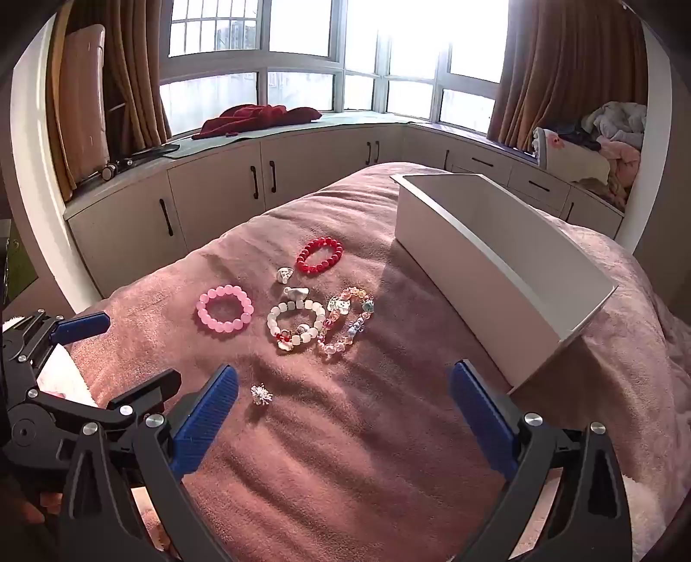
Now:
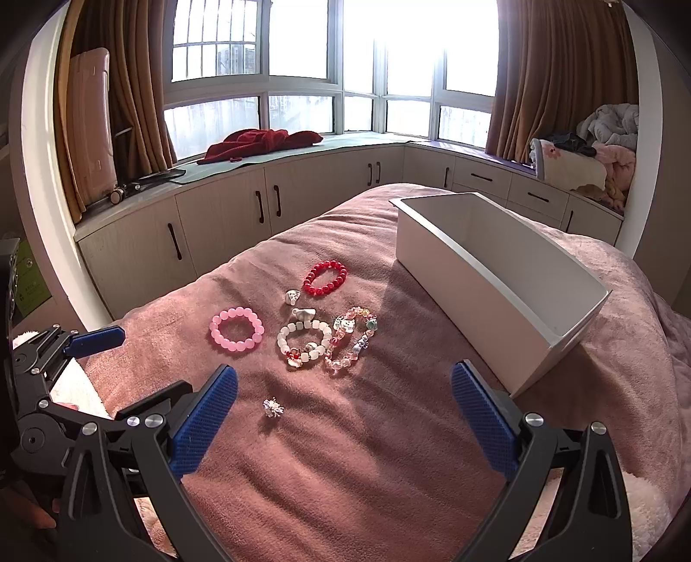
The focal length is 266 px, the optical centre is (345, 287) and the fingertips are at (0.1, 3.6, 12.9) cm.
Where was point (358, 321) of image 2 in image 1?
[354, 302]
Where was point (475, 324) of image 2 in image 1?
[479, 311]
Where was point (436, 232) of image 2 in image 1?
[440, 211]
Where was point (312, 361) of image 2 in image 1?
[304, 344]
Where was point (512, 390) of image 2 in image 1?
[514, 384]
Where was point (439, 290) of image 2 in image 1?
[441, 273]
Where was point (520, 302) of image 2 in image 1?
[529, 290]
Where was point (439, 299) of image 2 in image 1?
[440, 282]
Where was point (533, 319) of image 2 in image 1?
[543, 309]
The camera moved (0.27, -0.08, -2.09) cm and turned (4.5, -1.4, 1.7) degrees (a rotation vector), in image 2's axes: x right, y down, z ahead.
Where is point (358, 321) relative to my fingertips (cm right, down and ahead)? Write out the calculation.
In image 1: (354, 302)
Lens distortion: small
Corrected for the turn = (354, 302) rotated by (-4.5, 1.4, -1.7) degrees = (361, 323)
Parallax in x = 361 - 358 = 3 px, too small to triangulate
Depth ≈ 32.8 cm
Right of the camera = (x - centre x) × depth / focal length = (358 - 345) × 32.8 / 266 = 1.6 cm
Down from the camera = (y - centre y) × depth / focal length = (321 - 287) × 32.8 / 266 = 4.2 cm
From the fingertips = (right, down, depth) - fingertips = (1.6, 4.2, 32.8) - (0.1, 3.6, 12.9) = (1.5, 0.6, 19.9) cm
Is that point where the fingertips would close? no
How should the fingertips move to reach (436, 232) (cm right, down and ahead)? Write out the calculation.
In image 1: (440, 211)
Lens distortion: small
Corrected for the turn = (440, 211) rotated by (-4.5, 1.4, -1.7) degrees = (443, 230)
Parallax in x = 443 - 436 = 7 px, too small to triangulate
Depth ≈ 29.0 cm
Right of the camera ≈ 10.5 cm
Down from the camera ≈ -6.4 cm
From the fingertips = (right, down, depth) - fingertips = (10.5, -6.4, 29.0) - (0.1, 3.6, 12.9) = (10.4, -10.0, 16.1) cm
Is that point where the fingertips would close? no
